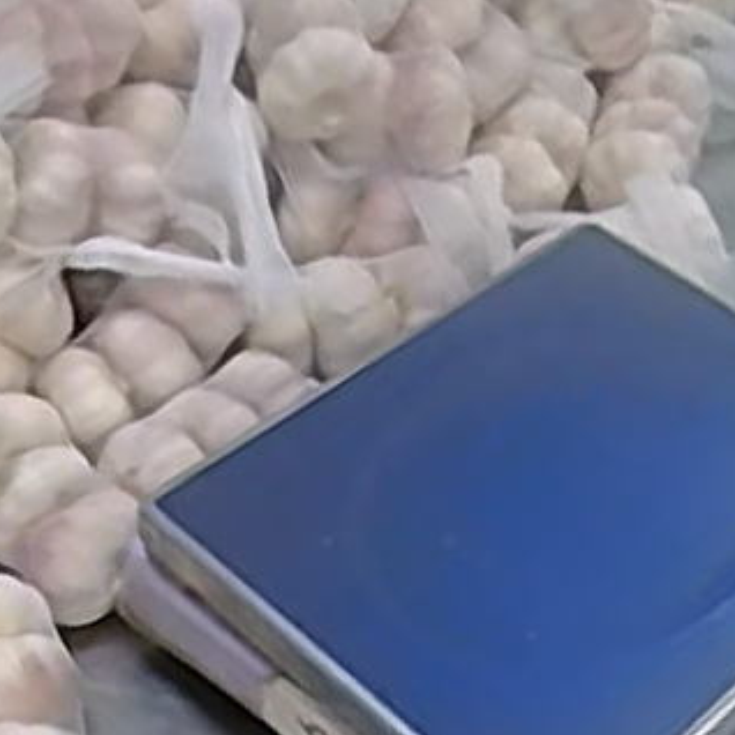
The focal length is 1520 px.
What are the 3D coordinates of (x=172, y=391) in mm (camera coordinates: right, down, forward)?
(-92, 11, 708)

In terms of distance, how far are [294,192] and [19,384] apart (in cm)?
19.7

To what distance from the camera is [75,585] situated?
24.61 inches

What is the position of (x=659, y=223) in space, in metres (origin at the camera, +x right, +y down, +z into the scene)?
(0.152, -0.074, 0.819)

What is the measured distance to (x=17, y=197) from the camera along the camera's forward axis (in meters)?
0.663

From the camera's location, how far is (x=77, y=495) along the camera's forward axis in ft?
2.103

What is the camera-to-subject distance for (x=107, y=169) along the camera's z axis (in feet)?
2.290

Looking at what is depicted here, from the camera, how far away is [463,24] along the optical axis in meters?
0.848

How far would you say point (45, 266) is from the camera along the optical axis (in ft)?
2.254

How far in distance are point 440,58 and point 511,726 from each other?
38.6 centimetres

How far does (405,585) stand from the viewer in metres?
0.581

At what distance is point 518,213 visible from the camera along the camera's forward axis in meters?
0.832

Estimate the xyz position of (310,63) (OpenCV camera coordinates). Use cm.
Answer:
(-2.9, -14.7, 76.2)

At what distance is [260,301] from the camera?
2.350ft
